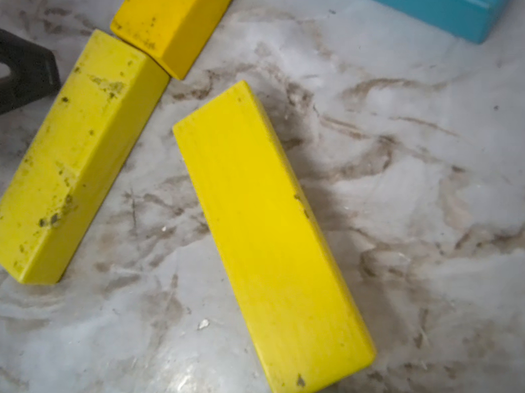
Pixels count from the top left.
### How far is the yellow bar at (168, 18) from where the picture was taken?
12.0 centimeters.

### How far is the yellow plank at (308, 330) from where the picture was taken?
9.0 centimeters.

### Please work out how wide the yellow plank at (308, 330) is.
2.9 centimeters.

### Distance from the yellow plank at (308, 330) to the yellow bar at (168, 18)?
11.2 centimeters.

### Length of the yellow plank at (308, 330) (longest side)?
8.8 centimeters.

